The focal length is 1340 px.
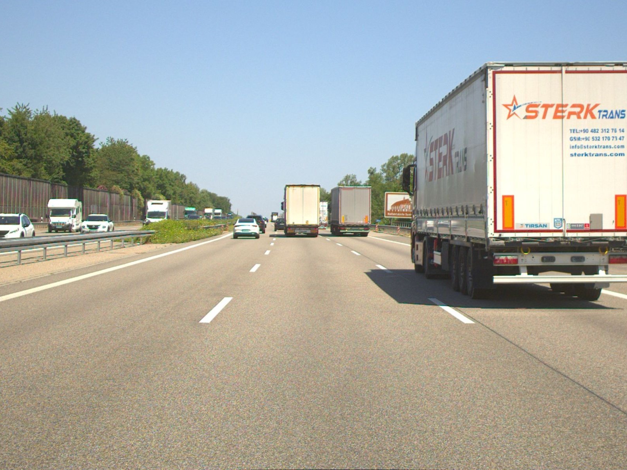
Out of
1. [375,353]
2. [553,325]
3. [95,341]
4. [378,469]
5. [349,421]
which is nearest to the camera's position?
[378,469]

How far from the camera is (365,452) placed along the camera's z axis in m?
8.66

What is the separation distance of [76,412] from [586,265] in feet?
40.5

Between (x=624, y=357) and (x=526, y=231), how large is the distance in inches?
252

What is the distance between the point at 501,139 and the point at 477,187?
3162 mm

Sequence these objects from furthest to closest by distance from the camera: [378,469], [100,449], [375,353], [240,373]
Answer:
[375,353] → [240,373] → [100,449] → [378,469]

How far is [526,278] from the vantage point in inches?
919

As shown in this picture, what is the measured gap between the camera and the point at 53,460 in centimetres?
831

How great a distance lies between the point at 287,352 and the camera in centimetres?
1493

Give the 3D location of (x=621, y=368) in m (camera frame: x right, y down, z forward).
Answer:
(3.16, 1.36, 13.74)

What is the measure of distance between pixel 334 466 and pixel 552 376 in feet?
16.9

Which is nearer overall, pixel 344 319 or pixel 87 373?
pixel 87 373

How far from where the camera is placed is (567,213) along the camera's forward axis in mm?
21167

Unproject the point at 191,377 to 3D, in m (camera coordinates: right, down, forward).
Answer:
(-1.13, 1.32, 12.51)

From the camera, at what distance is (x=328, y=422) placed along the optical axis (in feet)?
32.5

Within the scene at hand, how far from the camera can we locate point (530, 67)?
2091 centimetres

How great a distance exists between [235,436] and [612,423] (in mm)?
2834

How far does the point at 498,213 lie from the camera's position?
2230 cm

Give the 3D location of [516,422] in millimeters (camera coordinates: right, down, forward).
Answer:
(1521, 1397, 10055)

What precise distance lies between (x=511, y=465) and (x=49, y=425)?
3.49 m

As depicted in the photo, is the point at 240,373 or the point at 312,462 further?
the point at 240,373

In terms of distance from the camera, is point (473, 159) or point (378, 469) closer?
point (378, 469)

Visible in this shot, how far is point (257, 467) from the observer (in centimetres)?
814
